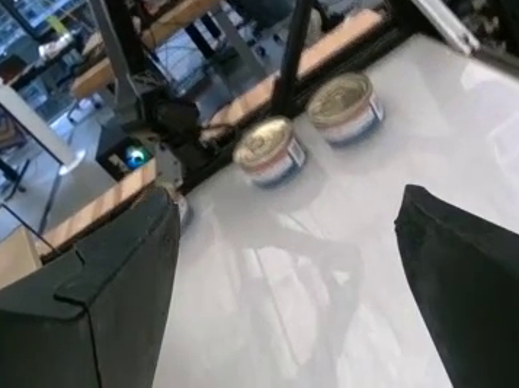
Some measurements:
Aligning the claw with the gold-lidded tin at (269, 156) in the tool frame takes 0.8 in to the right and 6.3 in down.
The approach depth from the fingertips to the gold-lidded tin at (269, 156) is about 16.3 in.
